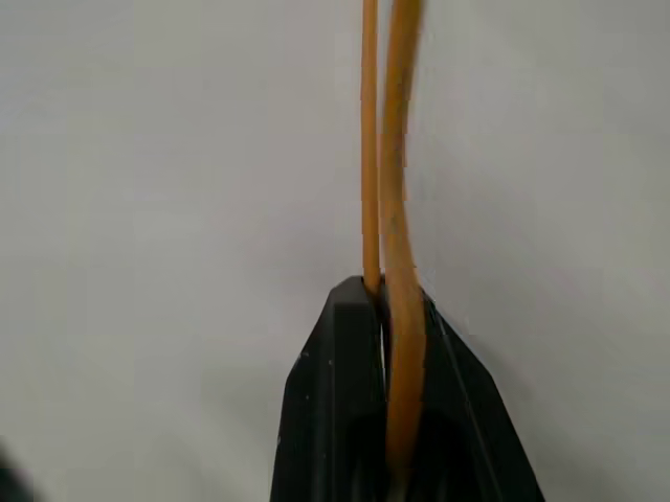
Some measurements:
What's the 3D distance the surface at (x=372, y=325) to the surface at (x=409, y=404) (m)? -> 0.015
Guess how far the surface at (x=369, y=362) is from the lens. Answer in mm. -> 65
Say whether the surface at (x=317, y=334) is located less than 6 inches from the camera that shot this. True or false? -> true
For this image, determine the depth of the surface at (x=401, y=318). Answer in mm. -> 70
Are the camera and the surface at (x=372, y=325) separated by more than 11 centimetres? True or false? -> false
